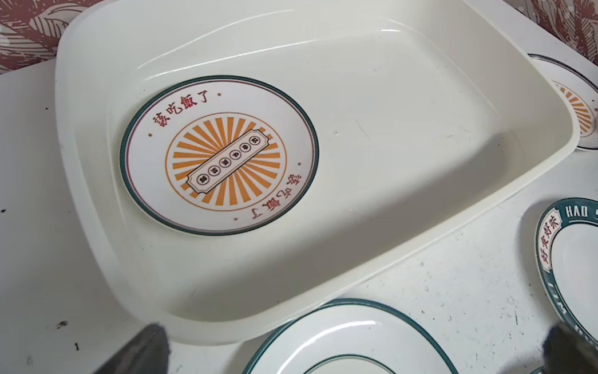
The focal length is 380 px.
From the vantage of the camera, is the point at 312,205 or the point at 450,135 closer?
the point at 312,205

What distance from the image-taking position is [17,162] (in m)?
0.376

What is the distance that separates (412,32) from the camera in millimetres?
531

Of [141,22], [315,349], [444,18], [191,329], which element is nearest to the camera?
[191,329]

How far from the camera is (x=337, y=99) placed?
457 mm

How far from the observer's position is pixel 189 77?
17.13 inches

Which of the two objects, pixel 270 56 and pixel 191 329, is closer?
pixel 191 329

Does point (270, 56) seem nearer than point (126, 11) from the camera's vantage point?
No

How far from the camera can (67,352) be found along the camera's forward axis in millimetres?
311

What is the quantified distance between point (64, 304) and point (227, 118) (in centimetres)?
19.1

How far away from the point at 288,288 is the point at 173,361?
0.092 metres

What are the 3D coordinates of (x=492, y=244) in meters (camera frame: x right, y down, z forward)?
(0.201, 0.055, 0.390)

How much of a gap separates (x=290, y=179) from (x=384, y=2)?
29.7 centimetres

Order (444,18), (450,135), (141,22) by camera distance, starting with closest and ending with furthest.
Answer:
(141,22)
(450,135)
(444,18)

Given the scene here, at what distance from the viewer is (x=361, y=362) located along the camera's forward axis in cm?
31.9

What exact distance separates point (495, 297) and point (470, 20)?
0.322 m

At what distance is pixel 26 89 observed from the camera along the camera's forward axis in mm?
417

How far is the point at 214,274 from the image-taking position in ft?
1.115

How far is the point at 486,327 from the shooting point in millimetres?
347

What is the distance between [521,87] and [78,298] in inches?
18.88

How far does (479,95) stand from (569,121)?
130mm

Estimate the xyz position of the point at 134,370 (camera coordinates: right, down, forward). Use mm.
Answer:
(-33, 34, 93)

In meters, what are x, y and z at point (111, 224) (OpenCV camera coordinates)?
(-0.125, 0.021, 0.294)
